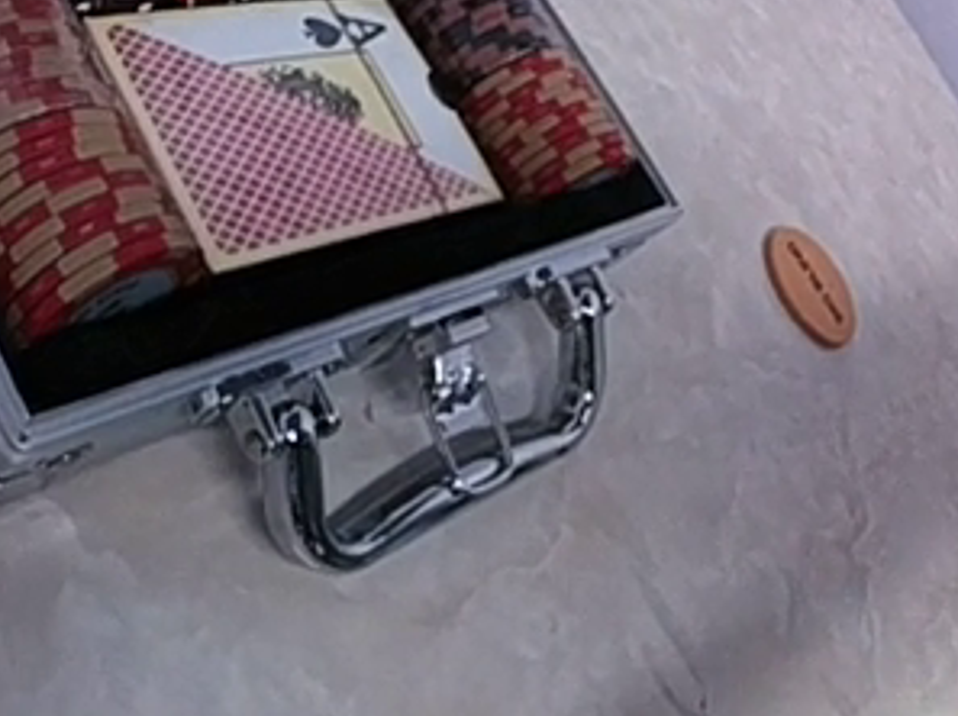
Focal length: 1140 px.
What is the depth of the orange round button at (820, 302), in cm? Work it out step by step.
True size ≈ 4.8 cm
Edges: (777, 231), (846, 344)
Size in the image = sqrt((846 - 777)^2 + (344 - 231)^2) = 132 px
Distance = focal length * true size / size in the image = 1140 * 4.8 / 132 = 41.5 cm
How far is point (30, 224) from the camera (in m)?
0.177
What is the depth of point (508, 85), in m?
0.277
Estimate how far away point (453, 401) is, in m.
0.245
